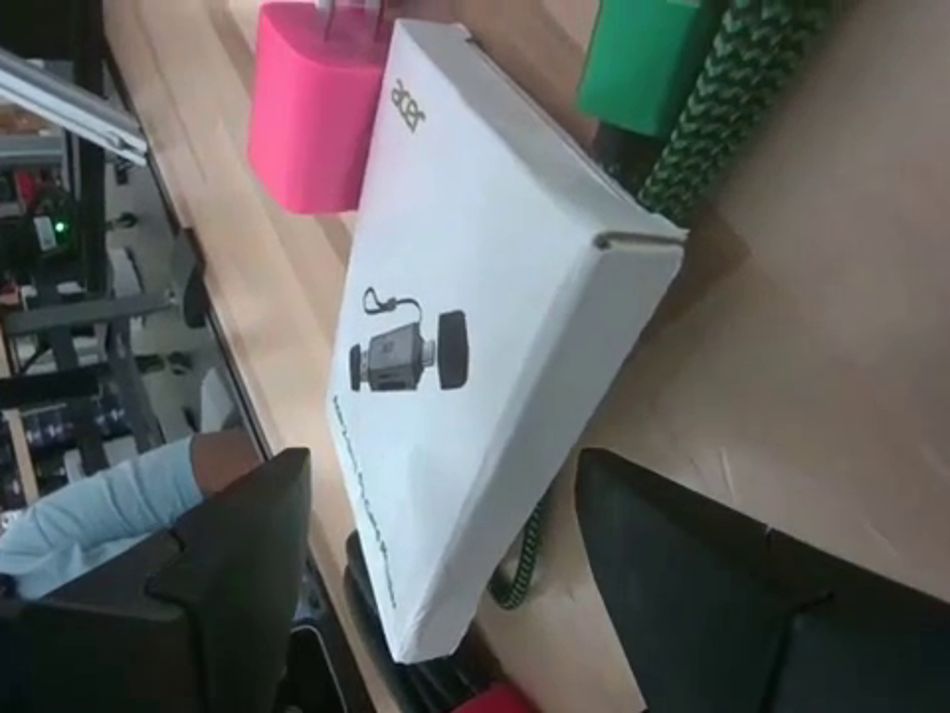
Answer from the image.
To get my fingers lined up with the white box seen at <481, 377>, which way and how far do I move sideways?
right: 0.005 m
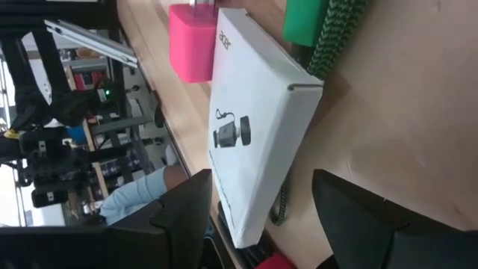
To get my fingers lined up with the white printed box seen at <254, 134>, which way and how far do I move sideways?
left: 0.004 m
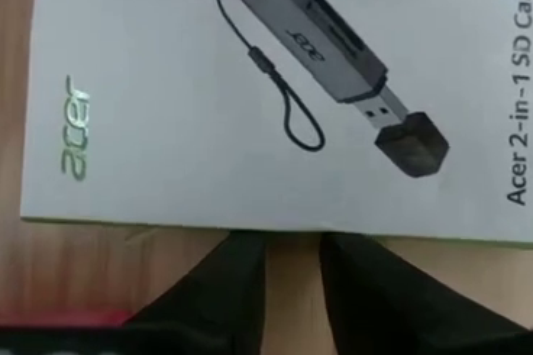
To get my fingers lined up with the flat white card-reader box seen at <294, 64>, which way and how far do I move sideways?
left: 0.002 m
